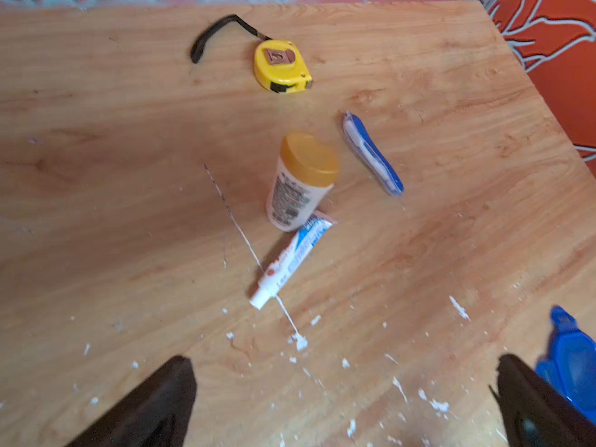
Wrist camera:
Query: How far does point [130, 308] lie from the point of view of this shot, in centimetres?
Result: 25.5 cm
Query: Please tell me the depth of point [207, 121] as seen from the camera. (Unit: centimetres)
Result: 31.5 cm
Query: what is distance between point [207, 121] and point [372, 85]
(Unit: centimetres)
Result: 21.3 cm
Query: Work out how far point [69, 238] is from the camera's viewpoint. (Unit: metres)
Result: 0.262 m
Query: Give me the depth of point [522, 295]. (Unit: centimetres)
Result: 33.3 cm
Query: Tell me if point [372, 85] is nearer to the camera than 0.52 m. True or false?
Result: true
